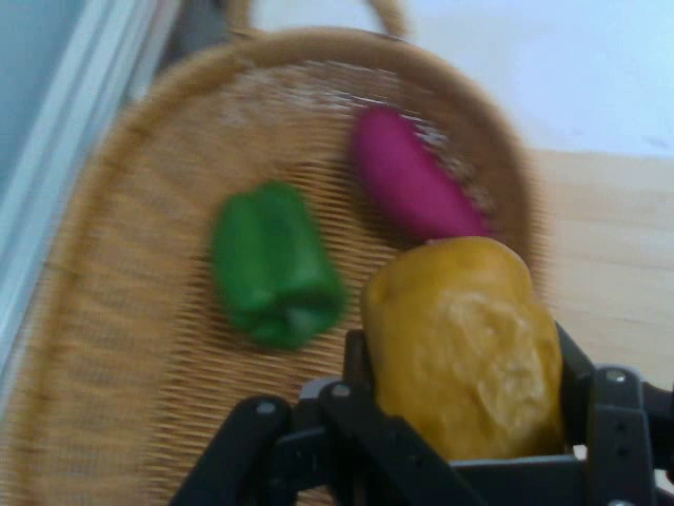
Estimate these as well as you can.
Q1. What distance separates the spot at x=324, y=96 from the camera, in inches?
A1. Looks like 15.8 inches.

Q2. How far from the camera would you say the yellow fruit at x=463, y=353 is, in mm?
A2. 146 millimetres from the camera.

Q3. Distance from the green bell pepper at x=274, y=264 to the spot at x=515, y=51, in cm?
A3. Estimated: 22.9 centimetres.

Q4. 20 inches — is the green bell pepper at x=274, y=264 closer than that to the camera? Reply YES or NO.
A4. YES

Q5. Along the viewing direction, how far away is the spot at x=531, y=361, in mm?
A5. The camera is 146 millimetres from the spot at x=531, y=361.

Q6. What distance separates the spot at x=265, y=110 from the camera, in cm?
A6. About 41.0 centimetres from the camera.

